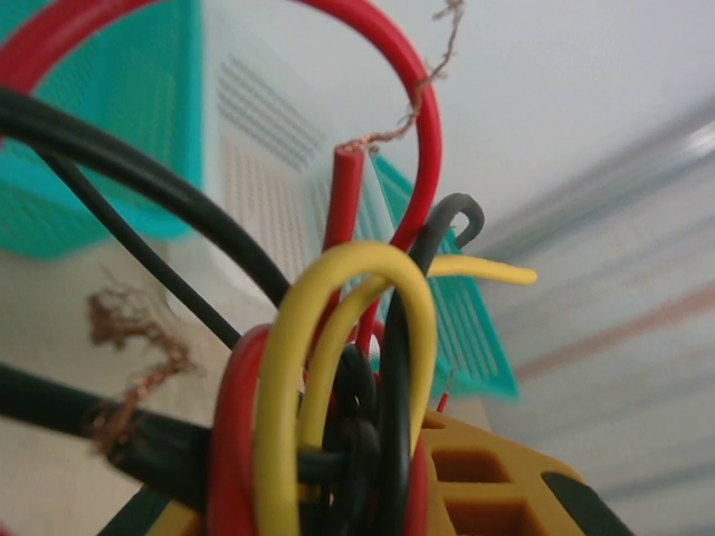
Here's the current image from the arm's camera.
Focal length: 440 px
Distance of the spot at 342,477 from the lens?
(A) 6.1 centimetres
(B) 3.1 centimetres
A
Give me the direct distance from the spot at 181,108 to the spot at 604,250.
(A) 52.9 centimetres
(B) 79.2 centimetres
B
What depth does the camera see the spot at 669,479 at?
(A) 18.5 centimetres
(B) 120.1 centimetres
(C) 64.4 centimetres
(D) 34.5 centimetres
C
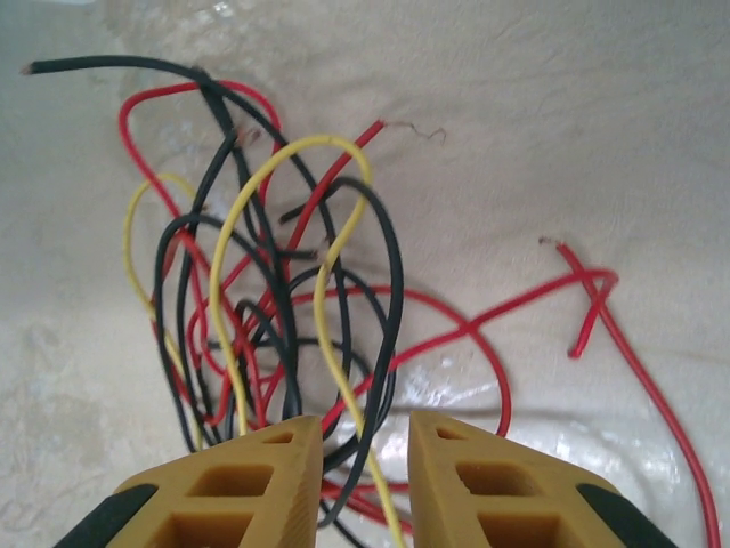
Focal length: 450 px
Distance of the spot at 691,145 from the lens?
(A) 7.8 centimetres
(B) 13.1 centimetres
B
Give me the direct distance from the spot at 565,393 to the spot at 232,250.
(A) 31.1 centimetres
(B) 14.3 centimetres
(C) 6.6 centimetres
B
What depth does the camera see the spot at 565,393 at?
(A) 23.0 centimetres
(B) 15.3 centimetres
B
